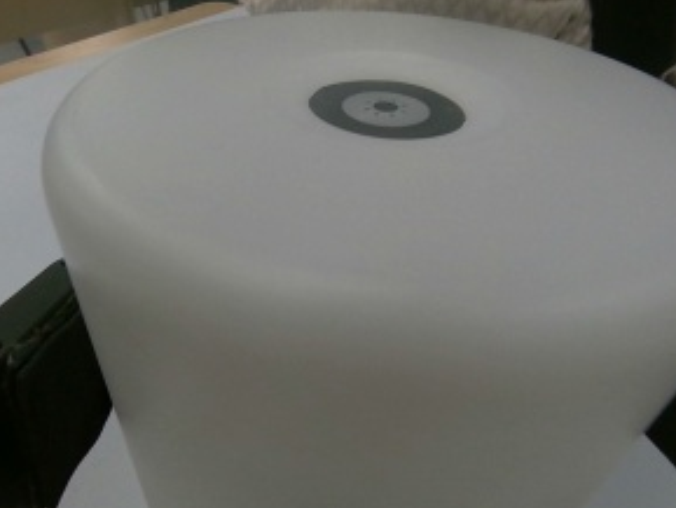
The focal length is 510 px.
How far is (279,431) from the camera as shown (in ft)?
0.158

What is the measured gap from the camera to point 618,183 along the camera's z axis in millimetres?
55

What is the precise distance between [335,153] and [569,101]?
0.033 meters

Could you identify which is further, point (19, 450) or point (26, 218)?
point (26, 218)

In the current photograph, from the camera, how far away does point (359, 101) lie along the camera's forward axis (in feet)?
0.211

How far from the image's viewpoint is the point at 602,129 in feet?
0.205

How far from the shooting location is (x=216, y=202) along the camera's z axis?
48mm

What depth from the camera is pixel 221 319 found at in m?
0.043

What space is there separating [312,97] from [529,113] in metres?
0.027

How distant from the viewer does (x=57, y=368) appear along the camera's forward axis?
0.067m

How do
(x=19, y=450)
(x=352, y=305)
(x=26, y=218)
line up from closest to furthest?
(x=352, y=305)
(x=19, y=450)
(x=26, y=218)

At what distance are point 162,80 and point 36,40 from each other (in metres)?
1.950

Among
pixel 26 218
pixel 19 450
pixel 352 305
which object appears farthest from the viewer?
pixel 26 218

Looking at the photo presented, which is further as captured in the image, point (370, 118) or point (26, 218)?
point (26, 218)

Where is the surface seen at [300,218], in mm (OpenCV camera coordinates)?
(-4, -3, 47)

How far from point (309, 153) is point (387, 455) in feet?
0.103

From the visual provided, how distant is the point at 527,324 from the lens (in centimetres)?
4.2

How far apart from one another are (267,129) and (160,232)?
0.063ft

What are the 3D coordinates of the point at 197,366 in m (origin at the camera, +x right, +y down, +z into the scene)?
(-0.013, 0.011, 0.047)

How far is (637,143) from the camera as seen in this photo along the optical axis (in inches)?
2.38

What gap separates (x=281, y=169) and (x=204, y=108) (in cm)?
1.5

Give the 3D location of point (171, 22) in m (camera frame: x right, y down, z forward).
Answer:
(-0.178, -0.247, 0.531)

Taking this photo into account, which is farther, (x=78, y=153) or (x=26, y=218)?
(x=26, y=218)
